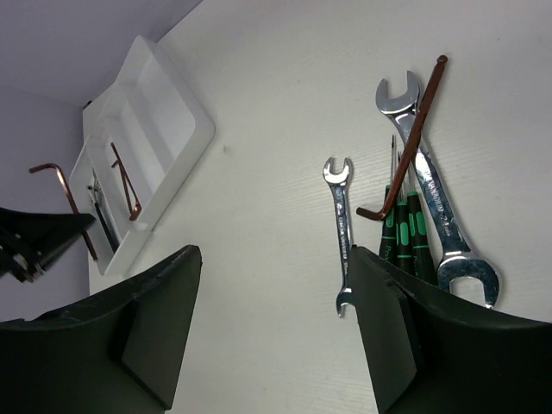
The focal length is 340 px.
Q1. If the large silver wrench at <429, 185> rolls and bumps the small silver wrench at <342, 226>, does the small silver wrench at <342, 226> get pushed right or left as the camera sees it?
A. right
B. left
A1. B

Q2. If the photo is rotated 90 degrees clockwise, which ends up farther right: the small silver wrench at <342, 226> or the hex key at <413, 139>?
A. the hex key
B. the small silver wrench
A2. A

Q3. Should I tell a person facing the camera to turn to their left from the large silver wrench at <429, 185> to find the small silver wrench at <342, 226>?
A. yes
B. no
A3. B

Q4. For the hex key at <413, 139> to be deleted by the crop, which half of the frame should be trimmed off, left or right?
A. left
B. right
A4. B

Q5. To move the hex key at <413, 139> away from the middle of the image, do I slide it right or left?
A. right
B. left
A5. A

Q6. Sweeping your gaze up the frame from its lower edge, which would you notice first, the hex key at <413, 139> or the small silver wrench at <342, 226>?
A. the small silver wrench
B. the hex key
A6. A

